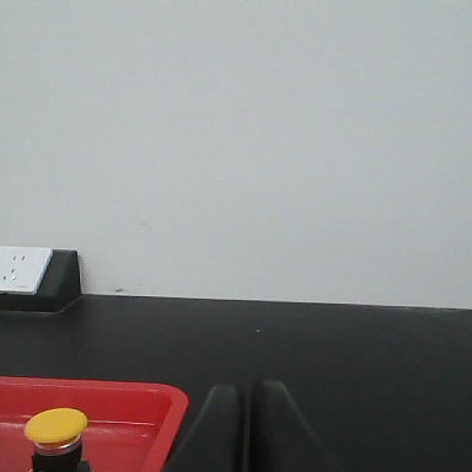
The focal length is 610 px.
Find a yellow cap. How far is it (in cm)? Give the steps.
Pixel: (59, 424)
Endpoints: (26, 426), (86, 426)
Size in pixels = 86 - 26 = 60 px
Real size ~ 3.8 cm
Distance from the camera = focal length * real size / size in pixels = 610 * 3.8 / 60 = 38.6 cm
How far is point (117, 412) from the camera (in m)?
0.544
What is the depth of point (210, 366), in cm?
66.8
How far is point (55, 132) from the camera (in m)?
0.862
